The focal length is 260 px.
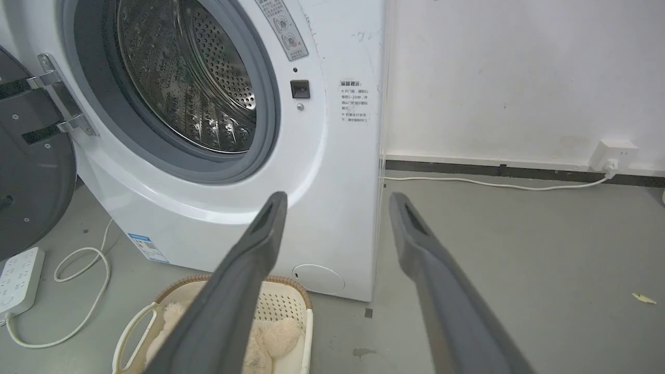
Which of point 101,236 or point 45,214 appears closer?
point 45,214

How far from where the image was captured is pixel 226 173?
0.43 m

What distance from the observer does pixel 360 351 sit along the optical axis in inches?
19.86

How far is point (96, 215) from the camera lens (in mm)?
913

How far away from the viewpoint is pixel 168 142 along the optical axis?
0.50 meters

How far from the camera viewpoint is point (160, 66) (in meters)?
0.46

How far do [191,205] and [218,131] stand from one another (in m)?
0.16

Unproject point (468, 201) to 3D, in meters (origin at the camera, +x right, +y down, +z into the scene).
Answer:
(0.444, 0.057, 0.804)

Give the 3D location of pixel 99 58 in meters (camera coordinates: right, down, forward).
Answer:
(-0.368, -0.200, 0.391)

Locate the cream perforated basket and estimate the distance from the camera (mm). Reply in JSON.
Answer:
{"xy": [280, 304], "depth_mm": 512}

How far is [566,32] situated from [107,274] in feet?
4.54

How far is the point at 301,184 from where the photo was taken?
39.9cm

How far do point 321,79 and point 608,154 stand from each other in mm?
955

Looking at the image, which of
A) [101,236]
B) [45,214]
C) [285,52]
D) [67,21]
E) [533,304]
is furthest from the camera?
[101,236]

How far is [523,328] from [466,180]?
48.7 cm

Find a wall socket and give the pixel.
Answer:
(615, 154)

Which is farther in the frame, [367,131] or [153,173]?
[153,173]

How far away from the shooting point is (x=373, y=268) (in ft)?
1.56

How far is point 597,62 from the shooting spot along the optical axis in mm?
623

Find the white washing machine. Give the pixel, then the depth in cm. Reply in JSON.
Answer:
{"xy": [332, 171], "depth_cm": 34.9}

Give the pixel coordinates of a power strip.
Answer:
(18, 281)
